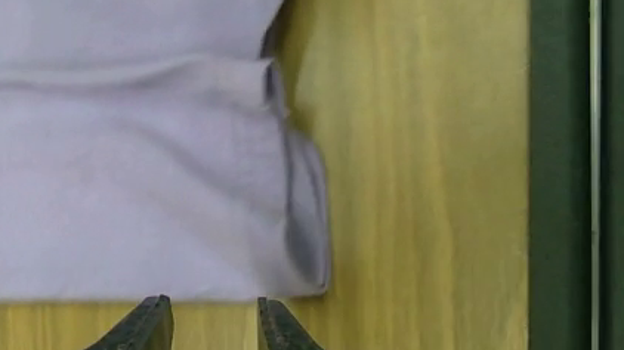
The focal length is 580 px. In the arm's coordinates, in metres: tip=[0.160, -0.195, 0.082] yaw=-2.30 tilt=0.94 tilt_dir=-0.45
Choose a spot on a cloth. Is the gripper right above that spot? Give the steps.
Cloth: at (21, 96)
Going straight down, the gripper lands at: (281, 289)
Gap right in the picture ≈ -0.118 m
Gap up in the picture ≈ 0.082 m
Picture right, in the arm's axes = (cos(yaw), sin(yaw)) = (cos(-2.30), sin(-2.30)) = (-0.666, -0.746)
Picture up, in the arm's axes = (-sin(yaw), cos(yaw)) = (0.746, -0.666)
Move = gap right · picture right + gap up · picture up = -0.118 · (-0.666, -0.746) + 0.082 · (0.746, -0.666) = (0.140, 0.033) m
New position = tip + move = (0.160, -0.195) + (0.140, 0.033) = (0.300, -0.162) m
Length of the move = √(0.140² + 0.033²) = 0.144 m
Lined up (within 0.02 m)? 0.144 ≥ 0.02, so no
